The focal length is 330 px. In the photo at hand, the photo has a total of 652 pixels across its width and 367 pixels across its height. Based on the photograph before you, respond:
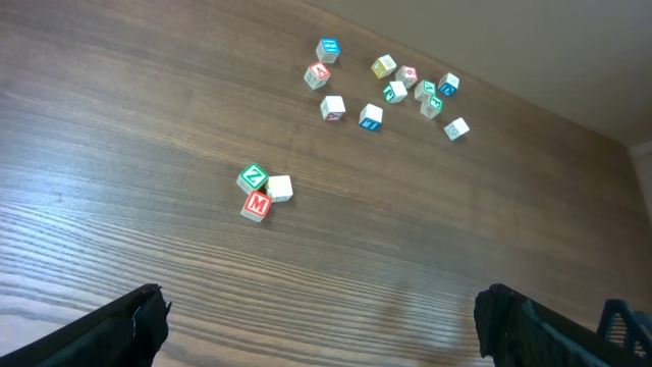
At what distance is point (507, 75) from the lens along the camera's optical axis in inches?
29.71

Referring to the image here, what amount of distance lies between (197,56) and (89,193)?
10.05 inches

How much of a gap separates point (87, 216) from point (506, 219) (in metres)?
0.69

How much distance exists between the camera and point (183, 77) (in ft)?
1.62

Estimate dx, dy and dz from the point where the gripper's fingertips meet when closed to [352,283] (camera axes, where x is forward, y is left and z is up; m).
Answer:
(0.386, -0.039, -0.111)

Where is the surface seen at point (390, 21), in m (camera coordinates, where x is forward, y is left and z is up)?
(0.663, -0.128, 0.327)

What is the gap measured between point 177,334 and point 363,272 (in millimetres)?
257

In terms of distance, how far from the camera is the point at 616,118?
0.84 metres

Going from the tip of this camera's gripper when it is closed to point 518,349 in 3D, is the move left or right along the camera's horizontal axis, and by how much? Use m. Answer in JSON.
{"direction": "right", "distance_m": 0.048}

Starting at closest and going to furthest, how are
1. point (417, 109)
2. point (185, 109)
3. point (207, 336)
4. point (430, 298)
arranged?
point (207, 336) < point (185, 109) < point (430, 298) < point (417, 109)

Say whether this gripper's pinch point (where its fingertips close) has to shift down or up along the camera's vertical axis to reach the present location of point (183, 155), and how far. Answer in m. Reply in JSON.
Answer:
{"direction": "up", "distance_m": 0.073}

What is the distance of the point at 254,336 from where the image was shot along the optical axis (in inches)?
16.13

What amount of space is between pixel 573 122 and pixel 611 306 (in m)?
0.65

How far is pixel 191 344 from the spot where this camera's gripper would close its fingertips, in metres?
0.36

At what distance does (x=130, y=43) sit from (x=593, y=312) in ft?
3.12

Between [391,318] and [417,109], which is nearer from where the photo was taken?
[391,318]

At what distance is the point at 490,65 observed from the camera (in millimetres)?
734

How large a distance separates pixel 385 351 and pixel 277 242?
8.54 inches

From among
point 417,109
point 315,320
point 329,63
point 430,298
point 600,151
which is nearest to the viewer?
point 315,320

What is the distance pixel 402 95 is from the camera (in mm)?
612

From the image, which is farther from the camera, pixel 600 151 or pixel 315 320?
pixel 600 151

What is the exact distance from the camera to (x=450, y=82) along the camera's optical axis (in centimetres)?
67.5

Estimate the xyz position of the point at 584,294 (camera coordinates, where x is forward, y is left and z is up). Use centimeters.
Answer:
(65.4, -51.5, -21.9)

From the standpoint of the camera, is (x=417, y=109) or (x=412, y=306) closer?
(x=412, y=306)

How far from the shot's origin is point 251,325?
1.353ft

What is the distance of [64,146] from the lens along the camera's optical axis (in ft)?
1.32

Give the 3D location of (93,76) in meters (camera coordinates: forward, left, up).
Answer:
(0.444, 0.317, 0.146)
